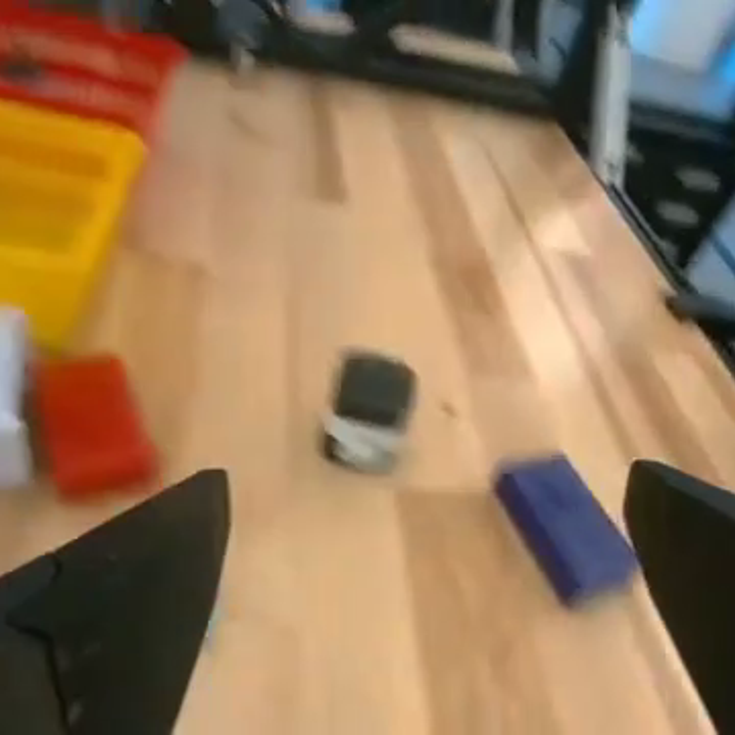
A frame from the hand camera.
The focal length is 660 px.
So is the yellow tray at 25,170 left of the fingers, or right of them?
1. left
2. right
1.

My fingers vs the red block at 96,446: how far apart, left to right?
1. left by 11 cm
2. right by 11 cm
1.

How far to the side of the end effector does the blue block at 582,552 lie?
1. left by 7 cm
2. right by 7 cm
2.

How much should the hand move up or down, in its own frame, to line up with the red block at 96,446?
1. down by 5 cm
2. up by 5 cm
1.

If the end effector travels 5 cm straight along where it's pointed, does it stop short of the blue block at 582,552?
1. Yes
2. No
1.

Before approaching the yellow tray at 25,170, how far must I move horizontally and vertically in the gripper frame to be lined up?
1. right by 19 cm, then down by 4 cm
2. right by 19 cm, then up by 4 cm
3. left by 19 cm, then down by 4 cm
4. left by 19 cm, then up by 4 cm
4.

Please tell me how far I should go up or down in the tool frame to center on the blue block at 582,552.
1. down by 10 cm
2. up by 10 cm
1.

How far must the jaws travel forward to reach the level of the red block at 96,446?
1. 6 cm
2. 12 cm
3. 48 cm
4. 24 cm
2.

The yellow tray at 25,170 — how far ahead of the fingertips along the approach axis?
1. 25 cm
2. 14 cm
1.

